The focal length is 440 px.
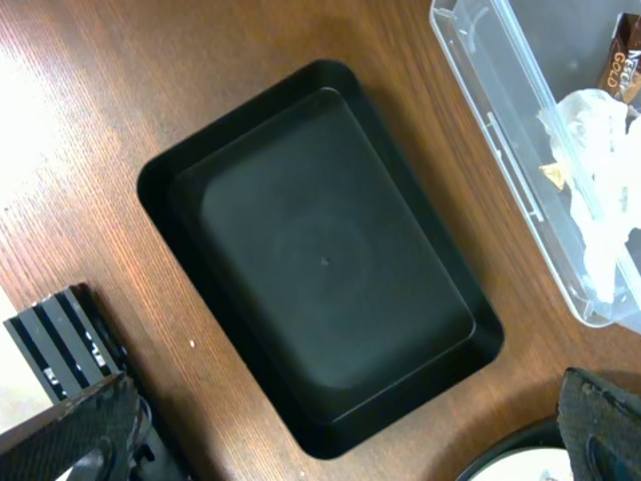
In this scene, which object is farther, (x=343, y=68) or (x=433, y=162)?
(x=433, y=162)

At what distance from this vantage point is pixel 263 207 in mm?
368

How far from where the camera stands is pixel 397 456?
38.0cm

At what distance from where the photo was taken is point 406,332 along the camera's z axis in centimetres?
37.3

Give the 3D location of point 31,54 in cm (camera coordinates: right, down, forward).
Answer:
(-23.3, -15.1, 36.6)

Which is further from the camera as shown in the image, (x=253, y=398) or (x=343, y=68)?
(x=253, y=398)

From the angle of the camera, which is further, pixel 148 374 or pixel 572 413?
pixel 148 374

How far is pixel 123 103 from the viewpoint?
36.7 centimetres

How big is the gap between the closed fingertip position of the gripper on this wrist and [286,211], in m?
0.281

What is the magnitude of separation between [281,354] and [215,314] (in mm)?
68

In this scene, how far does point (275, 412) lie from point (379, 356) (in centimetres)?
10.3

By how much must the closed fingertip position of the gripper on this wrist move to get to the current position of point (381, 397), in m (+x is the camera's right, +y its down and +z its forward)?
(0.047, 0.103, 0.279)

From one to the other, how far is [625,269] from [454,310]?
0.138 m

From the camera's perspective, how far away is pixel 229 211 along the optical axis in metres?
0.369

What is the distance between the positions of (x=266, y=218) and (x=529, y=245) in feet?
0.755

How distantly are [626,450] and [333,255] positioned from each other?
30.4 centimetres

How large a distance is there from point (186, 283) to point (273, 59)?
0.201 meters

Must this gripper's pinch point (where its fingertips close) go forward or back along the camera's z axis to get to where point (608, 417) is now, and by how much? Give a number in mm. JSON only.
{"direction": "back", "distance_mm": 21}

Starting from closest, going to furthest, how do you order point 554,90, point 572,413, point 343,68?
point 572,413 → point 343,68 → point 554,90

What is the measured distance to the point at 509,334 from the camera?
373 millimetres

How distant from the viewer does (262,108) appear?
34.5cm

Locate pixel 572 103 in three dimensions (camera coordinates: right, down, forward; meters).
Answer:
(0.198, -0.108, 0.326)

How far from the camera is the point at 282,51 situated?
1.189 feet

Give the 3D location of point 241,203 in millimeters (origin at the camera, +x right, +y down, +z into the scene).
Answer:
(-65, -31, 368)

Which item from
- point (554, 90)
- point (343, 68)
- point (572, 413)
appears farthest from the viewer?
point (554, 90)

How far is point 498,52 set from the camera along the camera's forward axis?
1.112 feet

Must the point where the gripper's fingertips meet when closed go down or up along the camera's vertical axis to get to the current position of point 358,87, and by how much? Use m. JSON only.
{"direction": "up", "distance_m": 0.152}
